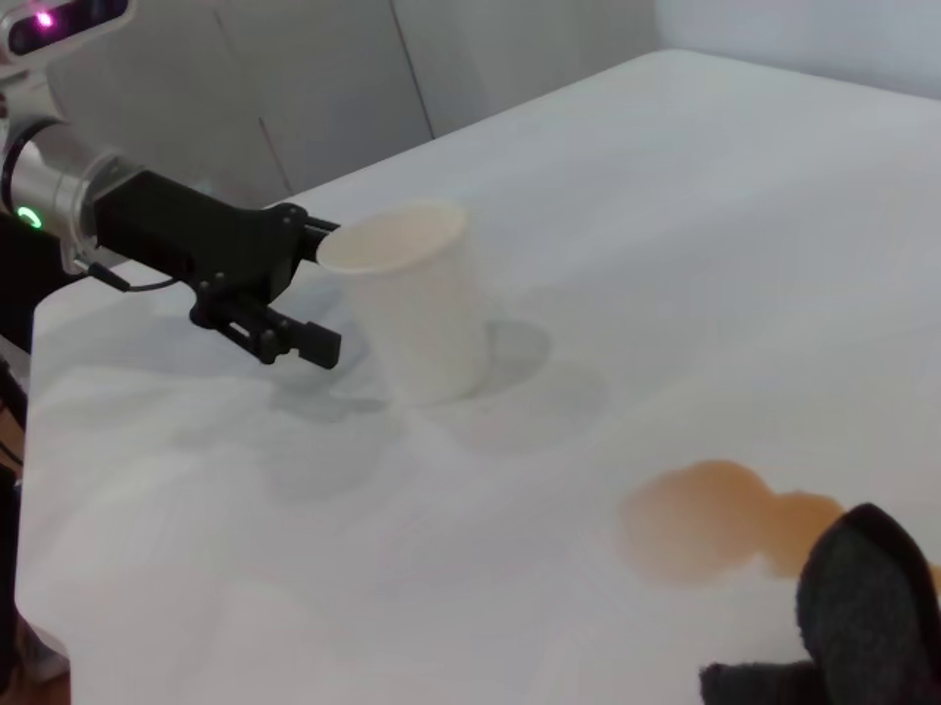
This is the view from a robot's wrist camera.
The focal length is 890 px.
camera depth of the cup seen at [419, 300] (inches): 16
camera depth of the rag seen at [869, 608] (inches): 9
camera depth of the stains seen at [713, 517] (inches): 13
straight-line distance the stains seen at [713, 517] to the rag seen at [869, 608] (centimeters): 10
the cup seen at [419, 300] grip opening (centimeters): 6
